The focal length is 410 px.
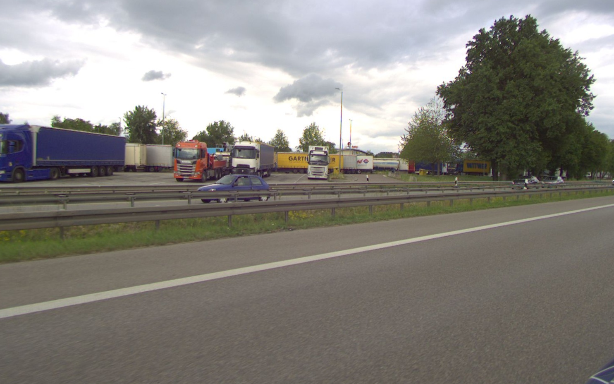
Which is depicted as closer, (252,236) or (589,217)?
(252,236)

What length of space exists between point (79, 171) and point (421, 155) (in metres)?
50.3

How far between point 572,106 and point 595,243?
2500 inches

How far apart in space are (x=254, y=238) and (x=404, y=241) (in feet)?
10.9

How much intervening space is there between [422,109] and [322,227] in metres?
59.3

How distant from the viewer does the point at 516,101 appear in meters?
57.7

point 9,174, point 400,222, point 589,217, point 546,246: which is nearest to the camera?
point 546,246

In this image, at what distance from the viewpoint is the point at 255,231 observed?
10240 millimetres

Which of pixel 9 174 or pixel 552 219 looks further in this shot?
pixel 9 174

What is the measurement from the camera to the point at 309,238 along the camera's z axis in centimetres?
958

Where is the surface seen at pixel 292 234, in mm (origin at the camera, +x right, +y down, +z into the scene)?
(-361, 989, 10124)

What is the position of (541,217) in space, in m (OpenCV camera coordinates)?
(8.29, 0.84, 15.40)

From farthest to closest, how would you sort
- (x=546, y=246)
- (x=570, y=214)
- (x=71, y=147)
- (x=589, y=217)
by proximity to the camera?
(x=71, y=147) > (x=570, y=214) > (x=589, y=217) > (x=546, y=246)

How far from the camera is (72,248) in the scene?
23.9 feet

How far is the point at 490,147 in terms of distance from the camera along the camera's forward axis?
2462 inches

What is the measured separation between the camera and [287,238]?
9.37 metres

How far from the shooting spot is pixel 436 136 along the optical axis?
221 ft

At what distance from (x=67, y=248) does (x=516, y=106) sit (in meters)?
61.2

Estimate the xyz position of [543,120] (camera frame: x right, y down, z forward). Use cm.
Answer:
(3203, -938, 5822)

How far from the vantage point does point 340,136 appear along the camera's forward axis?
5879 cm

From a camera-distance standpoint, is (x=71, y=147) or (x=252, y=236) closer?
(x=252, y=236)

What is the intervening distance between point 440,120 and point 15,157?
5706cm

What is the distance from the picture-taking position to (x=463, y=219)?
46.6 feet
